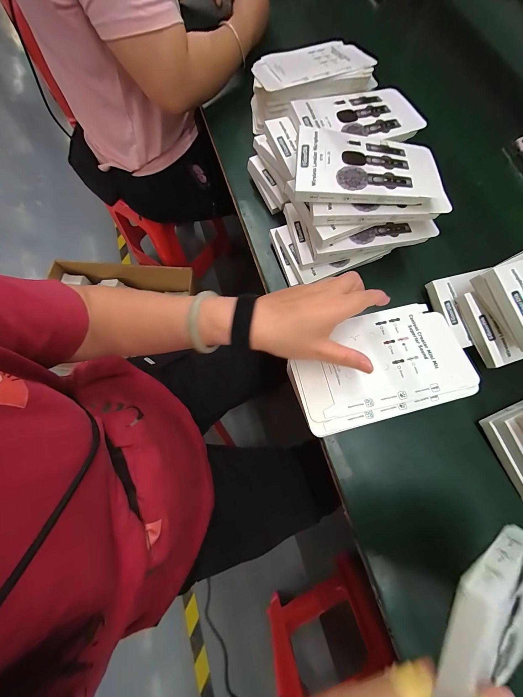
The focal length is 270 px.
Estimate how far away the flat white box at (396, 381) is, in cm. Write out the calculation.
Edges: (294, 389), (458, 343)
Real span ≈ 20.4 cm
Apparent span = √((458 - 294)² + (389 - 343)²) = 170 px
Depth = focal length · real span / apparent span = 270 · 20.4 / 170 = 32.4 cm
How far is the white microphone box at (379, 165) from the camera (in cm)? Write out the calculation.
Edges: (296, 167), (440, 176)
Real span ≈ 17.3 cm
Apparent span = √((440 - 296)² + (176 - 167)²) = 144 px
Depth = focal length · real span / apparent span = 270 · 17.3 / 144 = 32.4 cm
